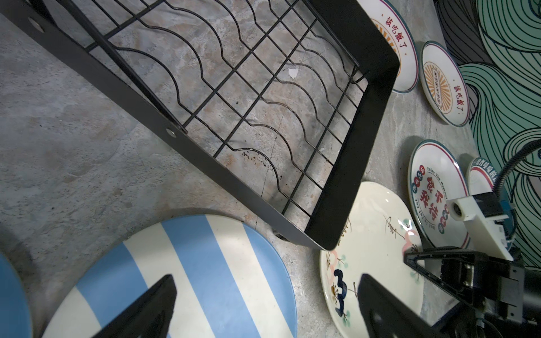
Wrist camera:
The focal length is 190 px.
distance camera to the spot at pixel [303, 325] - 22 cm
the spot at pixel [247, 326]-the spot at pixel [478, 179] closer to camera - the spot at pixel [247, 326]
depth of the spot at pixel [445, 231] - 36 cm
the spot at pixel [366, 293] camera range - 9 cm
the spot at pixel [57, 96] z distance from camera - 16 cm
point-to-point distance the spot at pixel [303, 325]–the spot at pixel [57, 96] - 32 cm
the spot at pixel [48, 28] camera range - 11 cm
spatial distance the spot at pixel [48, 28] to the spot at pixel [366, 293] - 22 cm
